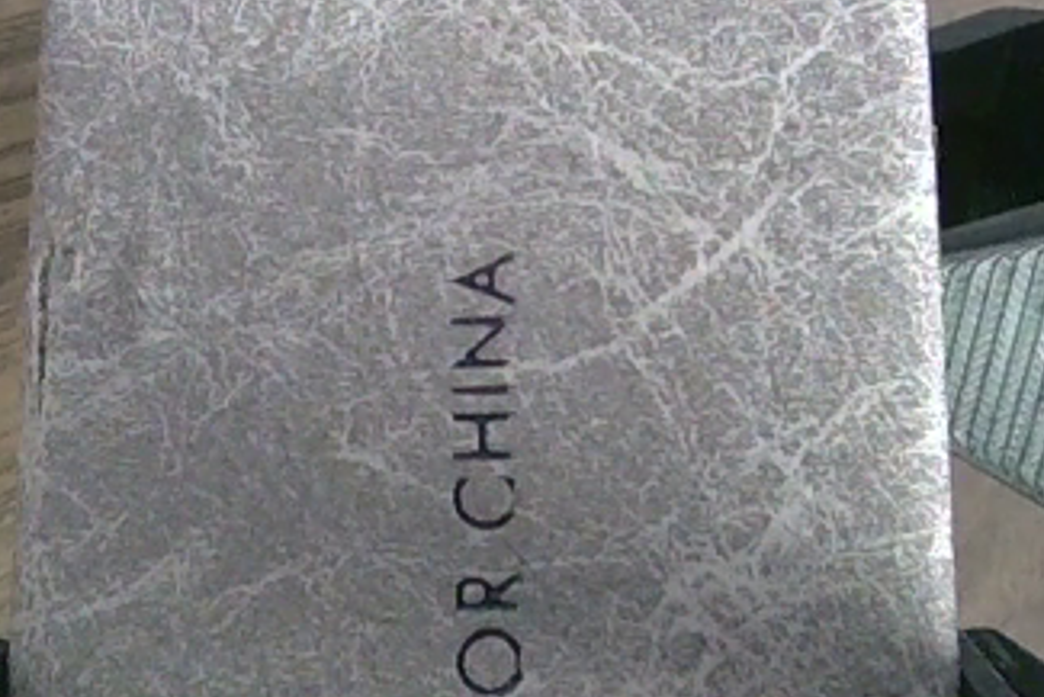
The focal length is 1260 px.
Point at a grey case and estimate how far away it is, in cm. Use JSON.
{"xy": [486, 653], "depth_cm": 8.1}
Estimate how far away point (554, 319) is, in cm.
8.5
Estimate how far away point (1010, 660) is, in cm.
8.0
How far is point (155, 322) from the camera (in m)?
0.087
